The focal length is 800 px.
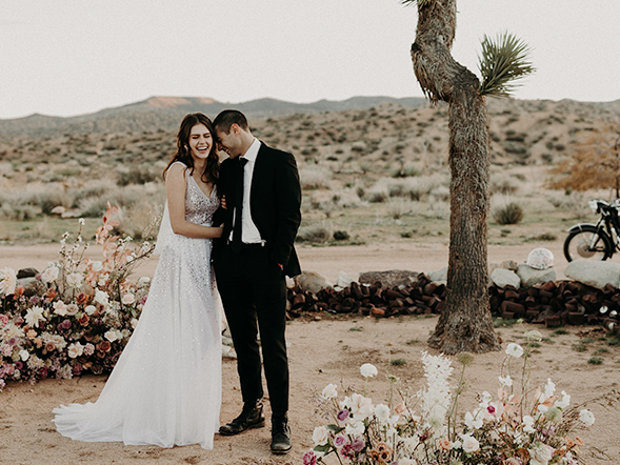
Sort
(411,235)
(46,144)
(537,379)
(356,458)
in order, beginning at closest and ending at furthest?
(356,458) < (537,379) < (411,235) < (46,144)

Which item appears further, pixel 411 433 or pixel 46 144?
pixel 46 144

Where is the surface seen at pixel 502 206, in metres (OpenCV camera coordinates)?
(4.32, -0.59, 18.36)

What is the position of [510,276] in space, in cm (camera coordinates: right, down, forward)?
(225, 49, 925)

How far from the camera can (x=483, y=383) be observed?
6.50 metres

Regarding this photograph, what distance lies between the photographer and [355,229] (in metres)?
17.3

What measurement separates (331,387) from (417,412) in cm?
197

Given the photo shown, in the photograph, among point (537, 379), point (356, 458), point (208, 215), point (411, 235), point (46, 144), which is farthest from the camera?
point (46, 144)

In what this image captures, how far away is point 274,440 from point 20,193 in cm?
2085

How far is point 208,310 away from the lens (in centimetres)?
523

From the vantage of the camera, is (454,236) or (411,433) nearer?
(411,433)

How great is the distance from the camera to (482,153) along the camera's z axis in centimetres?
740

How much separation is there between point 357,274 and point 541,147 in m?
34.1

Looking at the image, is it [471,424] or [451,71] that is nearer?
[471,424]

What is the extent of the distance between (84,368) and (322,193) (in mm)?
19888

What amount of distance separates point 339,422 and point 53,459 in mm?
1963

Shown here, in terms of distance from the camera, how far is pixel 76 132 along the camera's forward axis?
7673 centimetres

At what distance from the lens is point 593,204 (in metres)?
11.4

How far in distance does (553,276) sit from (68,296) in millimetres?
5500

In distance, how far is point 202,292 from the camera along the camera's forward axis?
5.22 meters

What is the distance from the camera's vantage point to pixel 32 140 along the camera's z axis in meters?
59.0

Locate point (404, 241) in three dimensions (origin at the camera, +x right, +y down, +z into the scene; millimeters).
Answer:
(1791, 167, 15409)

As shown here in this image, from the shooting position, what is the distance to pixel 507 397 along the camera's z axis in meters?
3.98
